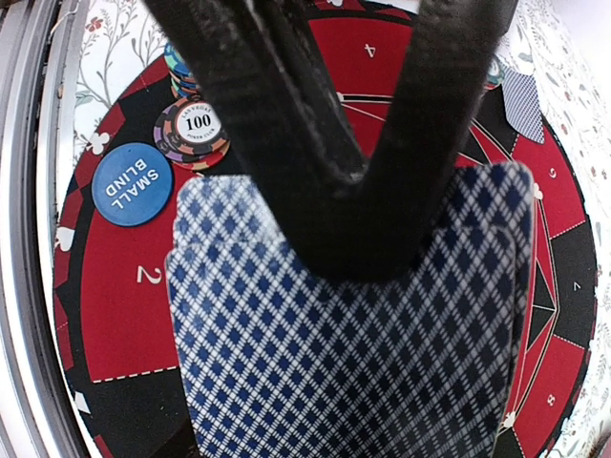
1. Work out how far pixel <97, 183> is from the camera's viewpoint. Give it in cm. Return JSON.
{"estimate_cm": 15.5}
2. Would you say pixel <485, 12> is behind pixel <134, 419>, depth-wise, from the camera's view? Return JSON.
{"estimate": false}
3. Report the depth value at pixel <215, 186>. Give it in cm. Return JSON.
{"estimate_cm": 5.3}
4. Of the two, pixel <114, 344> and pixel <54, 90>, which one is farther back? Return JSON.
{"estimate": "pixel <54, 90>"}
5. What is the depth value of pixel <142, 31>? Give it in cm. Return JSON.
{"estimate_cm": 18.2}
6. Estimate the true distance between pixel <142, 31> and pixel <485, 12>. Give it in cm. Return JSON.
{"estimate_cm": 23.9}
